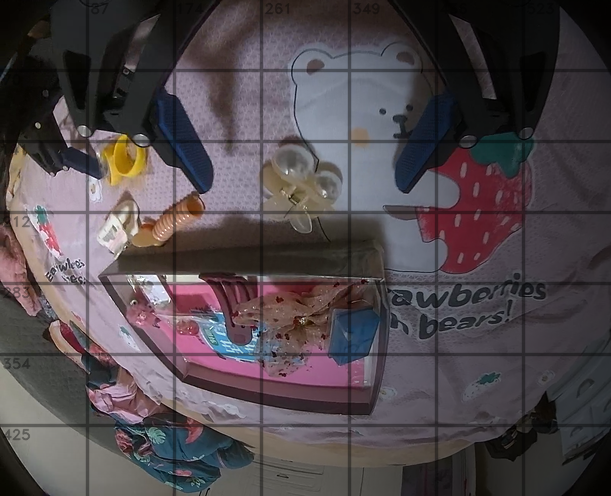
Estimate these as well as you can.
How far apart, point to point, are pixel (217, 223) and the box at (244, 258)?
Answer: 39 mm.
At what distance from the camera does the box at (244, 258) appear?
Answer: 154 mm.
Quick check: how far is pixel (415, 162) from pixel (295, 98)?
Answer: 70 mm.
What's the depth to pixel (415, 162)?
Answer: 91 mm.
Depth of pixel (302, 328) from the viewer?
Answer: 175 mm.
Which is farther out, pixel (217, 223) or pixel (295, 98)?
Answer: Pixel (217, 223).
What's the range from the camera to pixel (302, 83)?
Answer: 101 mm.
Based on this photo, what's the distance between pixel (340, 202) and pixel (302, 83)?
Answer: 75 mm.
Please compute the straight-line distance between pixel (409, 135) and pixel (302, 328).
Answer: 151 mm.
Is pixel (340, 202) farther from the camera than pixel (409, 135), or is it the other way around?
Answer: Pixel (340, 202).
